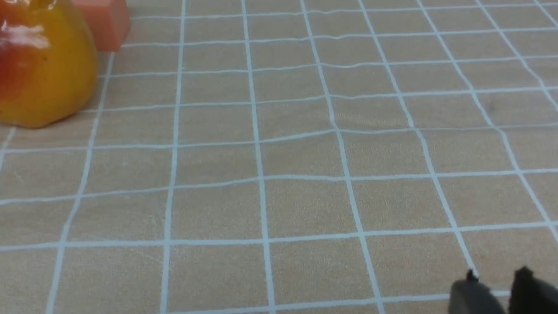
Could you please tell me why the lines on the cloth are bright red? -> The lines on the cloth are actually pale, a whitish light blue, rather than bright red.
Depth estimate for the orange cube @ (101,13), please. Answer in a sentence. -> I'd say 39.6 cm.
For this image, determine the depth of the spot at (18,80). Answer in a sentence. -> That's 31.1 cm.
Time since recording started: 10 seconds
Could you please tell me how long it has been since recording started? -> 10 seconds
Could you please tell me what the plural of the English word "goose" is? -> Geese
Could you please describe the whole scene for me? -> A tan cloth with a grid of pale lines fills most of the view. In the upper left there is a shiny, rounded yellow and red object, with a pinkish-orange block partly visible behind it. A blurry dark shape, probably part of the gripper, shows at the lower right edge.
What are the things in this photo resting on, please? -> A tan cloth with a pale grid pattern
